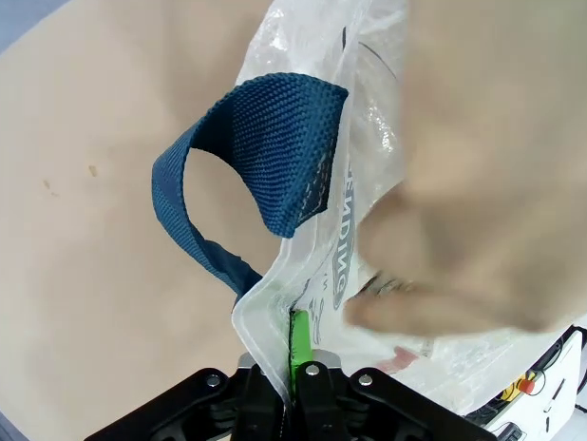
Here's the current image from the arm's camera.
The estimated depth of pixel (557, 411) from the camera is 32.6 in.
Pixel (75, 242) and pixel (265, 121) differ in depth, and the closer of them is pixel (265, 121).
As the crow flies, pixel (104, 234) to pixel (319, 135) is 12.3 in.
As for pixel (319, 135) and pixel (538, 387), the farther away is pixel (538, 387).
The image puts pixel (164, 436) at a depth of 2.9 in.
